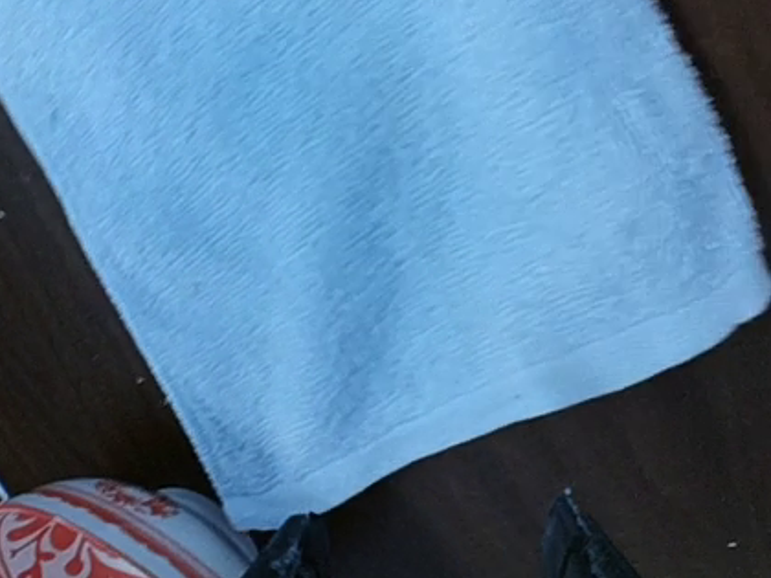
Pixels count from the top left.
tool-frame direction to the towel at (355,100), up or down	up
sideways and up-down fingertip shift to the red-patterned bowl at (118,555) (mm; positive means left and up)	[+84, -50]
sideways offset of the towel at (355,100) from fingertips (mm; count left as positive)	+19
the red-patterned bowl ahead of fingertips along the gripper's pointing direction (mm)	23
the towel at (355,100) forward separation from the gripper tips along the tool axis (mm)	81
